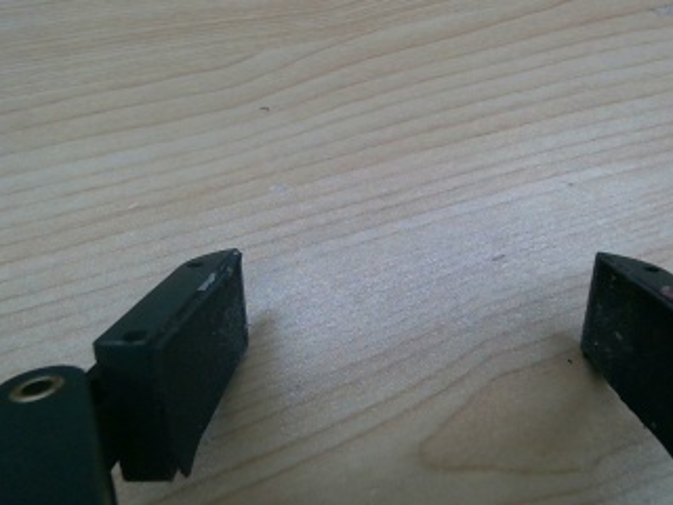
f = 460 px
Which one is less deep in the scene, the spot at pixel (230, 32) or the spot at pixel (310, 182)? the spot at pixel (310, 182)
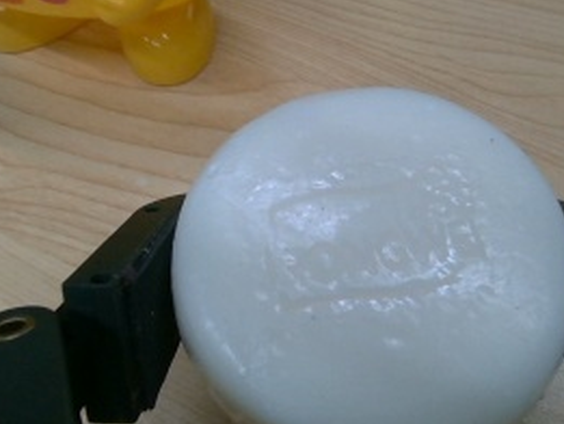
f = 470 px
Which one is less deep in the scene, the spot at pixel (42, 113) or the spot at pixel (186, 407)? the spot at pixel (186, 407)
